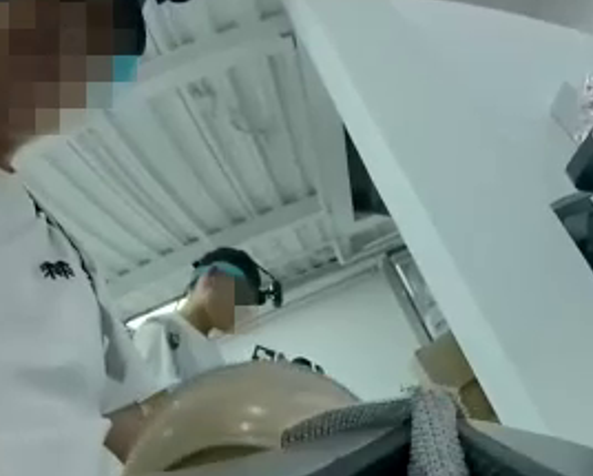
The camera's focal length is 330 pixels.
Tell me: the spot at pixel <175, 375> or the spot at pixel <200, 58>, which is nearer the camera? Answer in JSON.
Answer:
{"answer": "spot at pixel <175, 375>"}
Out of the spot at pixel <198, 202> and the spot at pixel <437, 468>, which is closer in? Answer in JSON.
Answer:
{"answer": "spot at pixel <437, 468>"}
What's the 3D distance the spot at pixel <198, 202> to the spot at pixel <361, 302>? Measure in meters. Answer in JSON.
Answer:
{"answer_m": 1.90}
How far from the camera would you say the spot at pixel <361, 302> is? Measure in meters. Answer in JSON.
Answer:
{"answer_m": 3.54}
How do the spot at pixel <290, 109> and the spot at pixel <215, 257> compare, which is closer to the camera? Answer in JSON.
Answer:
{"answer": "spot at pixel <215, 257>"}
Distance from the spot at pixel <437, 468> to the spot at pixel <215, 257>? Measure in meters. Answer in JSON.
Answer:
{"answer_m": 1.03}
